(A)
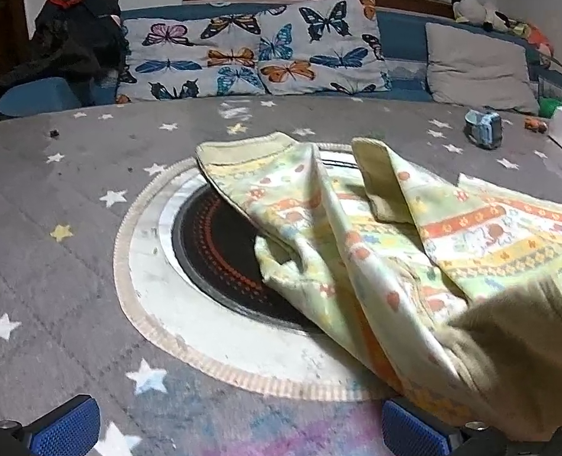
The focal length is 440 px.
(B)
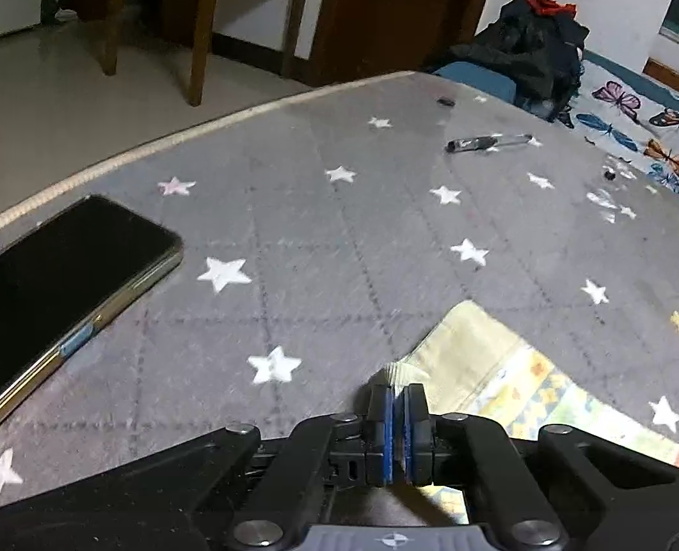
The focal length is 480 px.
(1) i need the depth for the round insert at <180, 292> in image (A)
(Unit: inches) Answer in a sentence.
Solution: The camera is 10.4 inches from the round insert at <180, 292> in image (A).
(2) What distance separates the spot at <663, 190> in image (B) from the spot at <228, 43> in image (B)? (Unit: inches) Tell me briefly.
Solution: Approximately 109.3 inches.
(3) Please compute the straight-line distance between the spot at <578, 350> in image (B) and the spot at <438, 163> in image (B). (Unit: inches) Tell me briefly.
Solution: Just about 7.9 inches.
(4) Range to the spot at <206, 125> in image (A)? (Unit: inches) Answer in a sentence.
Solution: It's 20.0 inches away.
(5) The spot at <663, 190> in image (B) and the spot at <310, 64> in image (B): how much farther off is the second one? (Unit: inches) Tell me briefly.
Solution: 76.9 inches more distance.
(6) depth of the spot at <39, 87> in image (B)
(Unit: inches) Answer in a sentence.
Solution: The spot at <39, 87> in image (B) sits about 81.1 inches away.
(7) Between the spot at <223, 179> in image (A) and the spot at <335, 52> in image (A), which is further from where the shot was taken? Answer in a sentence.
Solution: The spot at <335, 52> in image (A) is further.
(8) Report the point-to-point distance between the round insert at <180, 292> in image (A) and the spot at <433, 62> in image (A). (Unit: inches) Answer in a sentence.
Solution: They're about 80.5 inches apart.
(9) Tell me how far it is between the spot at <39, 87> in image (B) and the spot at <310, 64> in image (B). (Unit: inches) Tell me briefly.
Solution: approx 60.0 inches
